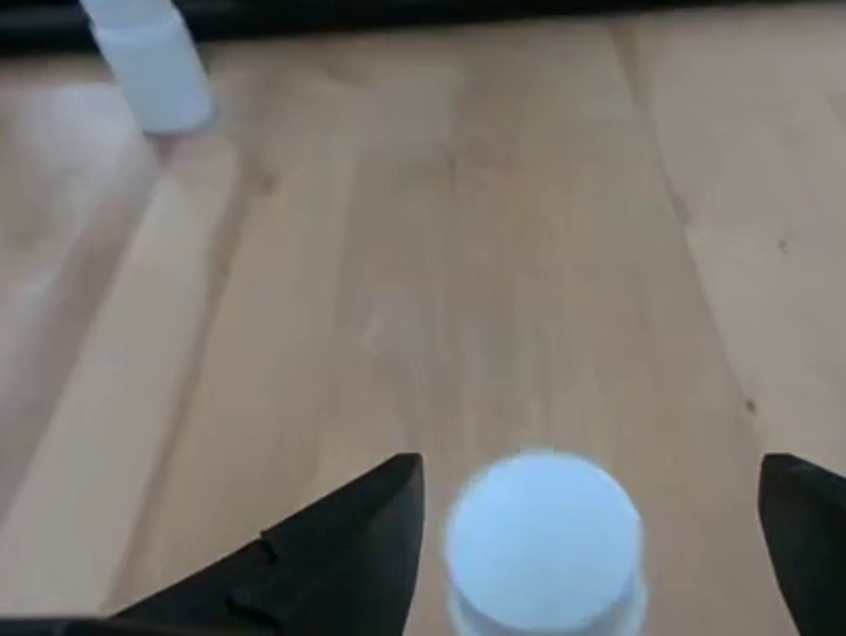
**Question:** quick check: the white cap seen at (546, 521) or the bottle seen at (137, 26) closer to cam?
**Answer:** The white cap

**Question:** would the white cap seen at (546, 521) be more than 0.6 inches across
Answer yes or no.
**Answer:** Yes

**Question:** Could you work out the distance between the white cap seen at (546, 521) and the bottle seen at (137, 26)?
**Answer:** 12.5 inches

